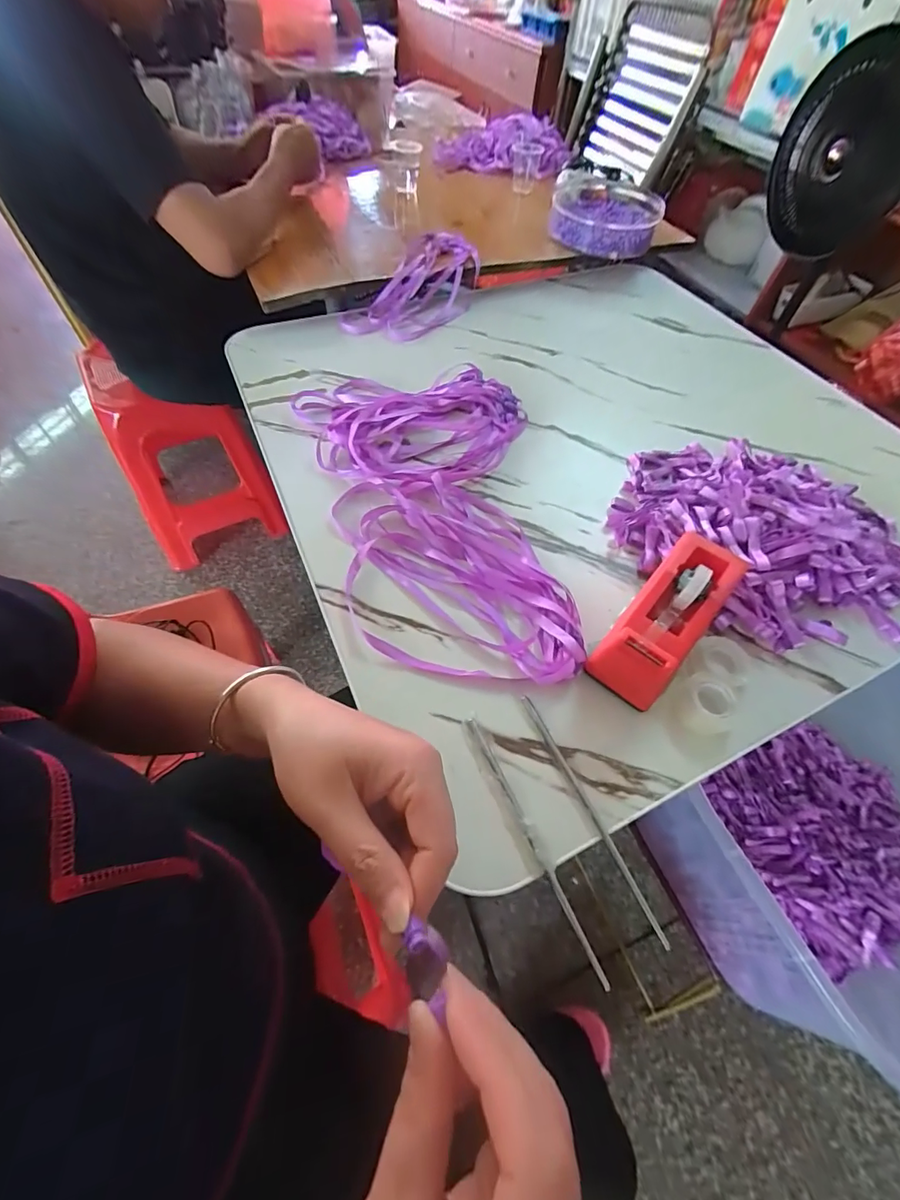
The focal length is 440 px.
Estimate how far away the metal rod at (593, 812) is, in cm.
33.2
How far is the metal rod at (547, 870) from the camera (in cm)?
31.6
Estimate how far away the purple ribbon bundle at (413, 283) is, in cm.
72.5
